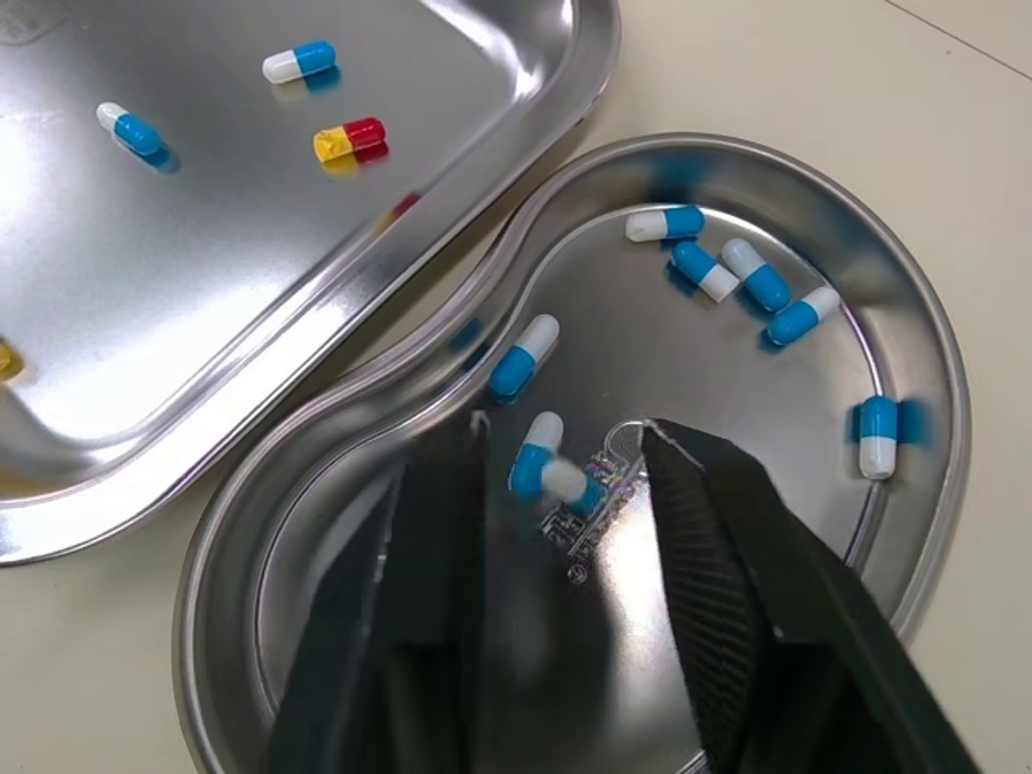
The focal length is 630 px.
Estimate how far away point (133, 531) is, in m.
0.144
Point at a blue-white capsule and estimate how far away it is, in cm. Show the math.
Position in the image: (542, 439)
Endpoints: (520, 497), (552, 413)
Size in the image = √((552 - 520)² + (497 - 413)²) = 90 px
Real size ≈ 2.1 cm
Depth = focal length · real size / size in the image = 630 · 2.1 / 90 = 14.7 cm
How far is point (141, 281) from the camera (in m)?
0.165
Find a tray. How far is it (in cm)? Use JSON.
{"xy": [586, 689], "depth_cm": 13.3}
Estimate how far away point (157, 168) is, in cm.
17.5
